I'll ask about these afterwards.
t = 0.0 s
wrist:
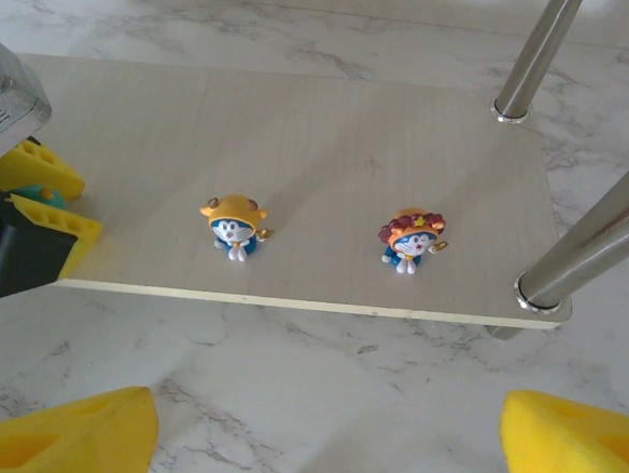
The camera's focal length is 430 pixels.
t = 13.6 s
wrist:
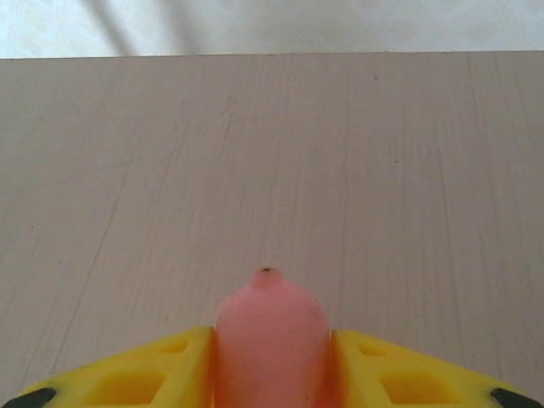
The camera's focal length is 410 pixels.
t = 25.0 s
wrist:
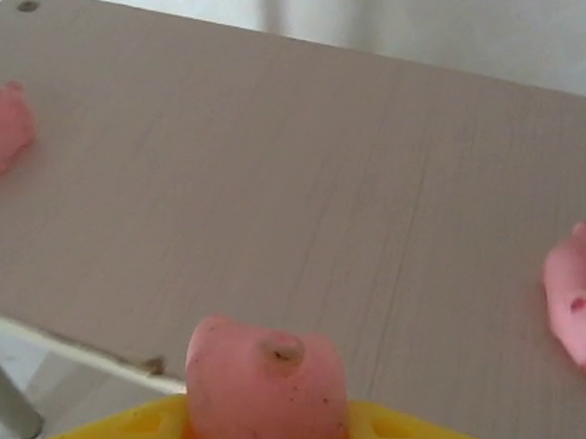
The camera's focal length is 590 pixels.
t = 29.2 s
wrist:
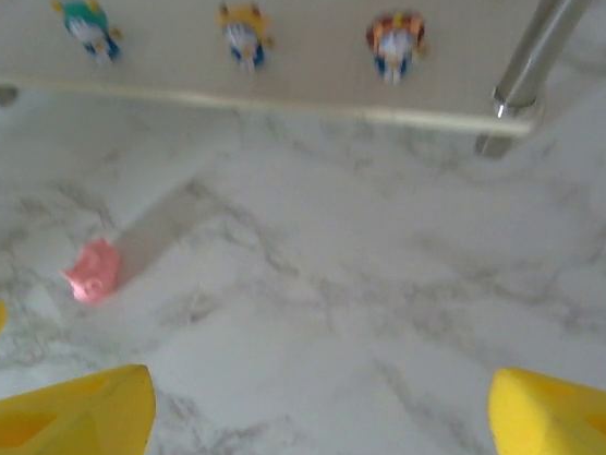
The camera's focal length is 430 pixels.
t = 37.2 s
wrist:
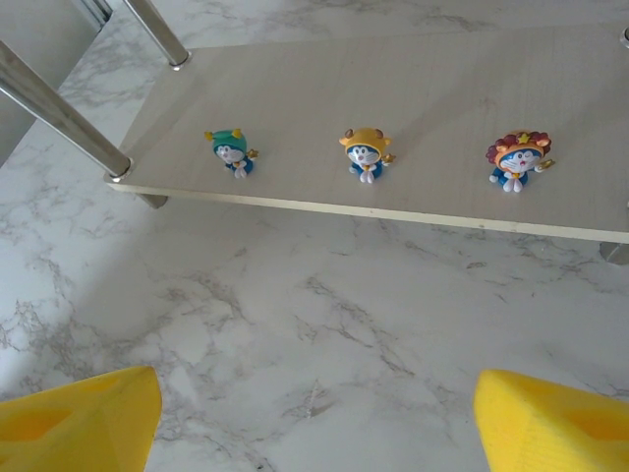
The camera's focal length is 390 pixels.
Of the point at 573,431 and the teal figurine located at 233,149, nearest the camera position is the point at 573,431.
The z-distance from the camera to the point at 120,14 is 70.1 cm.
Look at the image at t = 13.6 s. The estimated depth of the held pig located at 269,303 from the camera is 9.0 cm.
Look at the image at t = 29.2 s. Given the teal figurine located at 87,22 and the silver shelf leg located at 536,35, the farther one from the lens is the teal figurine.
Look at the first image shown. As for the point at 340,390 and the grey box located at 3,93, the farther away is the point at 340,390.
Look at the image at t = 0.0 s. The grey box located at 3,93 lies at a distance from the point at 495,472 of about 34.4 cm.
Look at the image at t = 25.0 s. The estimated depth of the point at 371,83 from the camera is 29.4 cm.
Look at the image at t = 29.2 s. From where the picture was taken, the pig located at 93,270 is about 32.7 cm away.
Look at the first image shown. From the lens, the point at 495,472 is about 27.1 cm away.
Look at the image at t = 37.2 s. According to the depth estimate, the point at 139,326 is 39.4 cm from the camera.
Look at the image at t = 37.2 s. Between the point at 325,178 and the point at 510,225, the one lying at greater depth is the point at 325,178.
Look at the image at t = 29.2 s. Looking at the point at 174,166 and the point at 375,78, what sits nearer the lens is the point at 375,78.
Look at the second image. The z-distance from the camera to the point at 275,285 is 9.4 cm.
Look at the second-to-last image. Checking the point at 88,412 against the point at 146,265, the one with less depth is the point at 88,412.
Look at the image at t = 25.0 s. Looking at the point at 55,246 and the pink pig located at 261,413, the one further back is the point at 55,246.
